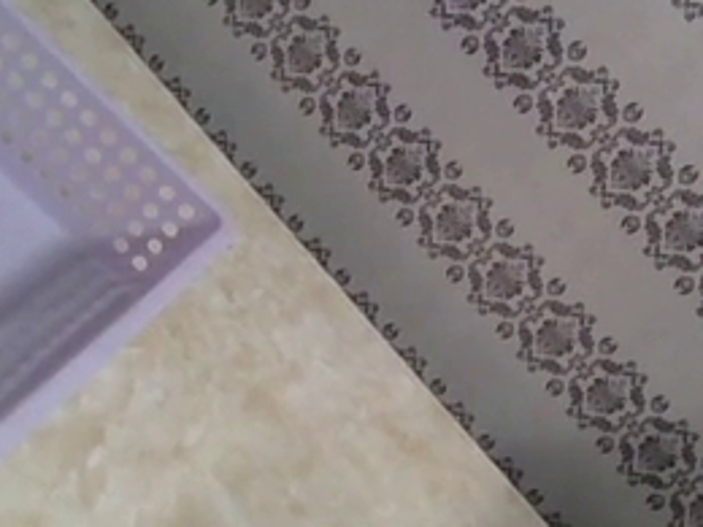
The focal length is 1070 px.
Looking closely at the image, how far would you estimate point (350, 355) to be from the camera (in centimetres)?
74.7

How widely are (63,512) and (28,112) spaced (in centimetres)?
23.0

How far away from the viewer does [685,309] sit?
769 mm

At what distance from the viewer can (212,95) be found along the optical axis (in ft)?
2.92

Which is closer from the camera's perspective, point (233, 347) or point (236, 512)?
point (236, 512)

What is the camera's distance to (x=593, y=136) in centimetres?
76.8

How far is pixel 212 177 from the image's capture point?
781mm

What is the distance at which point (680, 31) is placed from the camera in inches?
28.50

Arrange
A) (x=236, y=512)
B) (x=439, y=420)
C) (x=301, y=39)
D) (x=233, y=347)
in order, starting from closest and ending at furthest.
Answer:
(x=236, y=512)
(x=233, y=347)
(x=439, y=420)
(x=301, y=39)

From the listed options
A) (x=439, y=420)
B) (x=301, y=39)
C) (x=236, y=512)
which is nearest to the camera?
(x=236, y=512)

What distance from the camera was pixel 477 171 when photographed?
0.81 m

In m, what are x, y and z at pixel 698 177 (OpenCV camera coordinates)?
(0.247, -0.061, 0.742)

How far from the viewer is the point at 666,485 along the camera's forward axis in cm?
80.7

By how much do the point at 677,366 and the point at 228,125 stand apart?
1.340 feet

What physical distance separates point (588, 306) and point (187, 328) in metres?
0.32

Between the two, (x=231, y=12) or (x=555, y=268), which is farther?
(x=231, y=12)

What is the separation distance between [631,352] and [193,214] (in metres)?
0.37

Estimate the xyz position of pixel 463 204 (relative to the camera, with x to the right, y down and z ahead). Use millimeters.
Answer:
(88, -46, 822)

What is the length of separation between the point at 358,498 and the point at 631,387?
26.3cm

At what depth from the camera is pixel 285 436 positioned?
25.28 inches

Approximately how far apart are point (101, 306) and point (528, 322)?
36.1 cm

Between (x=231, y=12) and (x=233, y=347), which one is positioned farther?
(x=231, y=12)

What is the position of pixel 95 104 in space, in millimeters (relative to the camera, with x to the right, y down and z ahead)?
(-138, -87, 593)
